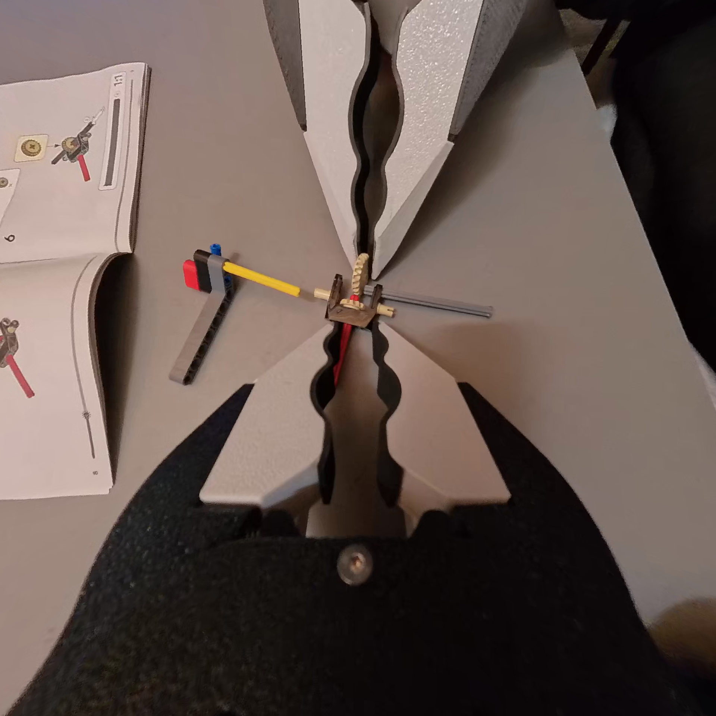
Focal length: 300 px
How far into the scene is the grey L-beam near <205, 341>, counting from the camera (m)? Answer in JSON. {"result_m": 0.155}
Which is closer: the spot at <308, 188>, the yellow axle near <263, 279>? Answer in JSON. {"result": "yellow axle near <263, 279>"}
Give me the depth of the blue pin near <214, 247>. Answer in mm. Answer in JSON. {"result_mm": 155}
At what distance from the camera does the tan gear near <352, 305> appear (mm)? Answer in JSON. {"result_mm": 145}
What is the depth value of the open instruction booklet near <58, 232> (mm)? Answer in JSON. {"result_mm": 172}
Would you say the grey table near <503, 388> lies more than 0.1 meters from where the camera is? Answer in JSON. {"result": true}
